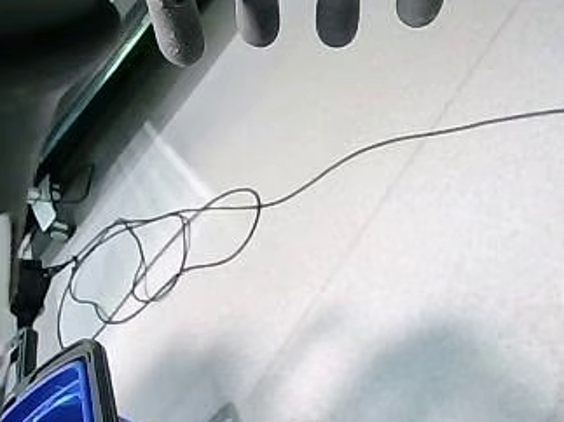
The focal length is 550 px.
- So how far away from us is pixel (x=302, y=311) in this picture?
- 90.9 centimetres.
- Who's closer to the camera, pixel (x=107, y=300) or pixel (x=240, y=288)?
- Pixel (x=240, y=288).
- Report the depth value at pixel (x=144, y=330).
- 123.9 centimetres.
- Along the viewing direction, how far away is pixel (x=288, y=143)?
- 119.1 centimetres.
